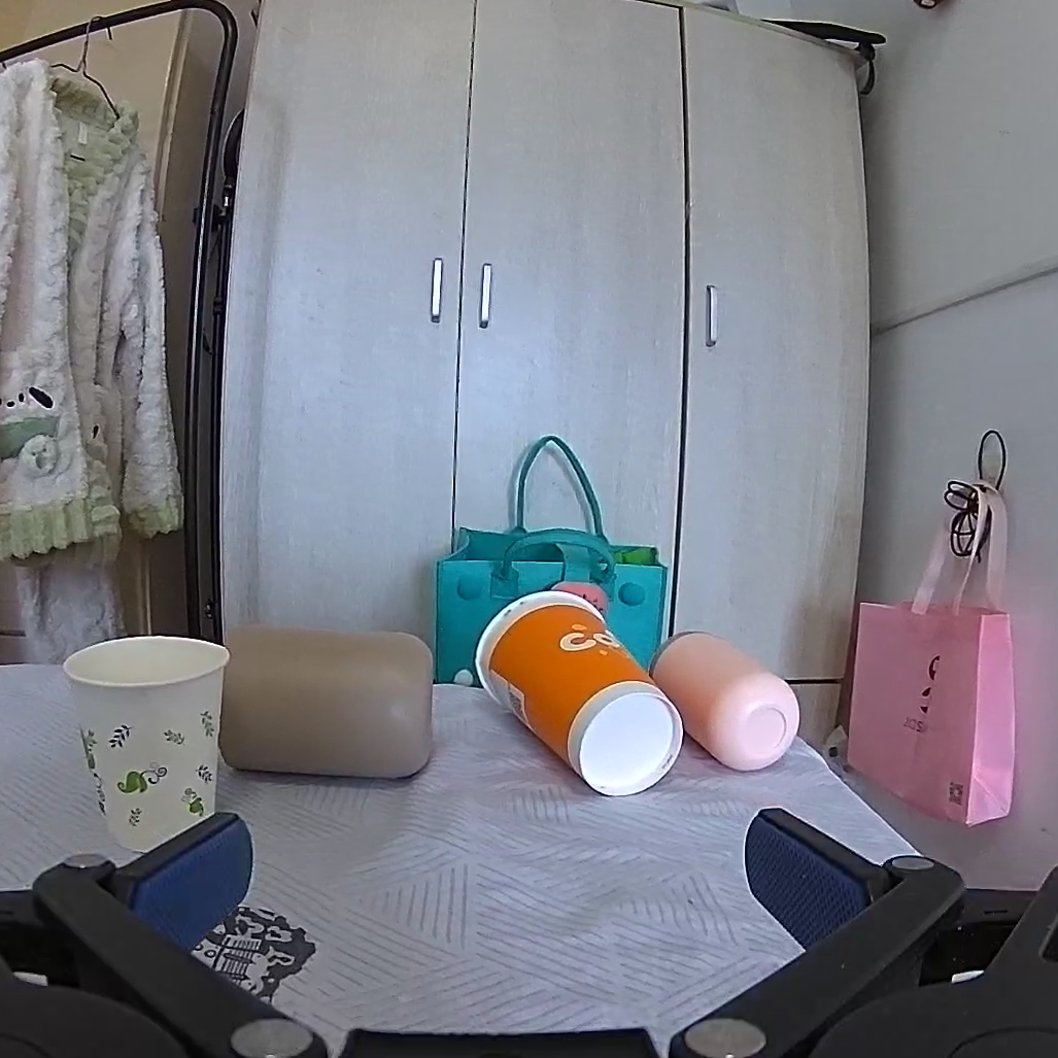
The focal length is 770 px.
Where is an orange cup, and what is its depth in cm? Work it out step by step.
Position in the image: (574, 695)
Endpoints: (539, 740), (626, 647)
Size in pixels = √((626 − 539)² + (740 − 647)²) = 127 px
Actual size ≈ 7.0 cm
Depth = focal length × actual size ÷ size in pixels = 770 × 7.0 ÷ 127 = 42.4 cm
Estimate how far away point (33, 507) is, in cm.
74.6
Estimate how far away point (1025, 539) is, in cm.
78.6
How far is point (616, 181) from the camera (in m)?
1.019
